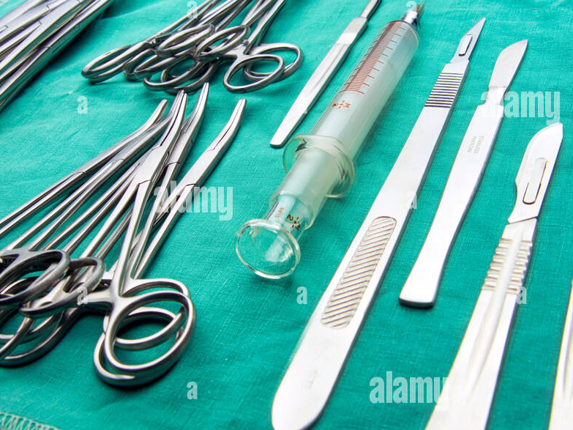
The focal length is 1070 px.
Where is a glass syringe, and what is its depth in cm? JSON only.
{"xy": [327, 153], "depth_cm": 39.0}
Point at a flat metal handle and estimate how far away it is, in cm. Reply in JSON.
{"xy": [471, 381], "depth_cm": 31.6}
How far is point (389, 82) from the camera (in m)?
0.433
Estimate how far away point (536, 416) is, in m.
0.307
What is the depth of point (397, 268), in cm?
35.8
